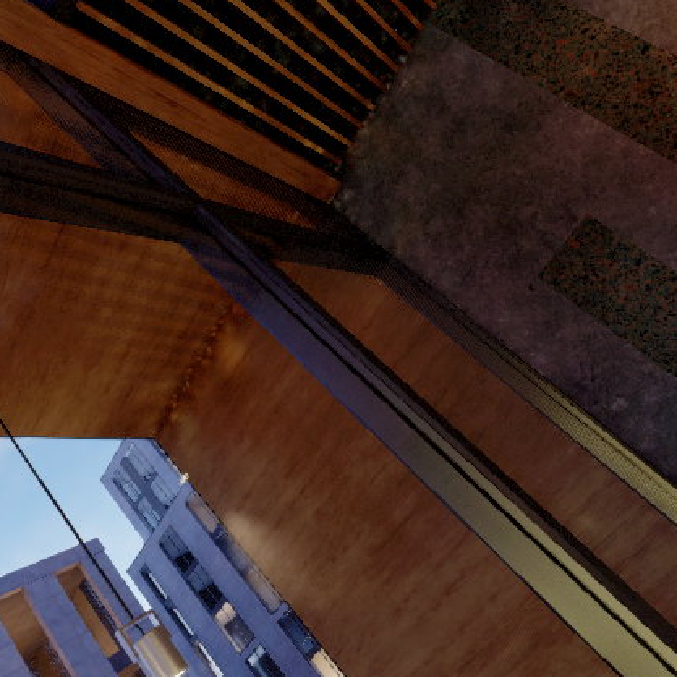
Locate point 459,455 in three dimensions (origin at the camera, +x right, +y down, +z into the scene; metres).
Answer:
(0.40, 0.38, 1.68)

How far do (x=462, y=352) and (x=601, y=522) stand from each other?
56.5 inches

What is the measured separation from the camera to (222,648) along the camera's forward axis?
32774 millimetres

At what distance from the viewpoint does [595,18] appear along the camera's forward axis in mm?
3247

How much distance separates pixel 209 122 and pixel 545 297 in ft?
8.14

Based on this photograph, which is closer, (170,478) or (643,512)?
(643,512)

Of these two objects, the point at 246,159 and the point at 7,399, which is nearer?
the point at 246,159

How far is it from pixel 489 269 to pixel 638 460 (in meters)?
1.55

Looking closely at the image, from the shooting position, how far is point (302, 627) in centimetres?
3236

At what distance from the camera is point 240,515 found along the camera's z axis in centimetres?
485

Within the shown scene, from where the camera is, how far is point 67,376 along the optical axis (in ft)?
14.4

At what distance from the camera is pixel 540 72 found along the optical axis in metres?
3.42

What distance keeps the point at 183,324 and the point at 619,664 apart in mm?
4014

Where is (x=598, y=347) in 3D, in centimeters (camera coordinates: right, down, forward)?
(169, 6, 330)

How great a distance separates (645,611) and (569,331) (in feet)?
7.23

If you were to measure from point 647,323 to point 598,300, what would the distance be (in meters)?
0.31

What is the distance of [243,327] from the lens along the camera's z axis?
476cm

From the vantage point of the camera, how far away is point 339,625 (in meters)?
4.35

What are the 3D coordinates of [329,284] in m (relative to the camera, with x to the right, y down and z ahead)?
(-0.07, -0.45, 4.29)

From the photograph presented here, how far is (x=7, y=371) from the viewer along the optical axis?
4071mm

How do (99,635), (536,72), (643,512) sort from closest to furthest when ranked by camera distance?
(643,512) → (536,72) → (99,635)

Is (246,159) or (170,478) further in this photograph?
(170,478)

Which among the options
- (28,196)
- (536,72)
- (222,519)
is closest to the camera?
(28,196)
